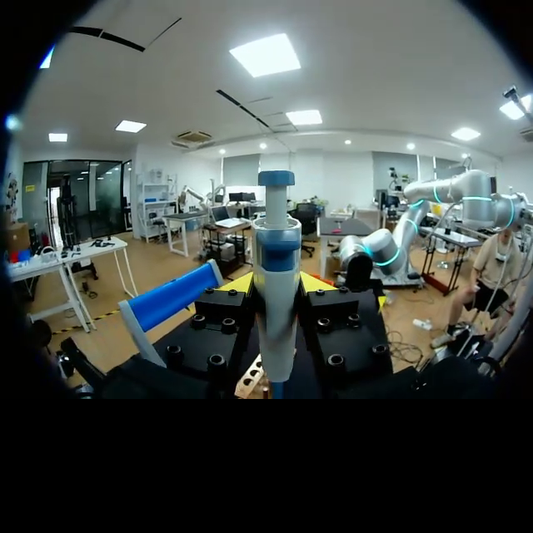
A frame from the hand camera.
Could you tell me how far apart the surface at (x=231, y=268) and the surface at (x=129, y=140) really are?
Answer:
The actual distance between the surface at (x=231, y=268) and the surface at (x=129, y=140) is close to 4.05 meters.
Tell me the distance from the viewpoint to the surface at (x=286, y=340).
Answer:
By my estimate, the surface at (x=286, y=340) is 0.08 meters from the camera.
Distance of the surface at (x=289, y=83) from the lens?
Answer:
The range from the camera to the surface at (x=289, y=83) is 1.91 meters.
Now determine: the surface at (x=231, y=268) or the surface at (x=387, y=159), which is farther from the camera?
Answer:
Of the surface at (x=231, y=268) and the surface at (x=387, y=159), the more remote from the camera is the surface at (x=387, y=159).
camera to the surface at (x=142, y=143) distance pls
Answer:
The surface at (x=142, y=143) sits 3.56 meters from the camera.
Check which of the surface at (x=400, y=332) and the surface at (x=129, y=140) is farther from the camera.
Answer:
Measured from the camera, the farther of the surface at (x=400, y=332) and the surface at (x=129, y=140) is the surface at (x=129, y=140).
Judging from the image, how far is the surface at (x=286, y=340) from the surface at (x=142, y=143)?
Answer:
The surface at (x=142, y=143) lies at a distance from the surface at (x=286, y=340) of about 5.34 meters.
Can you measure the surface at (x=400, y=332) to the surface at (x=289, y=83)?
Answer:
The distance of the surface at (x=400, y=332) from the surface at (x=289, y=83) is about 3.08 meters.
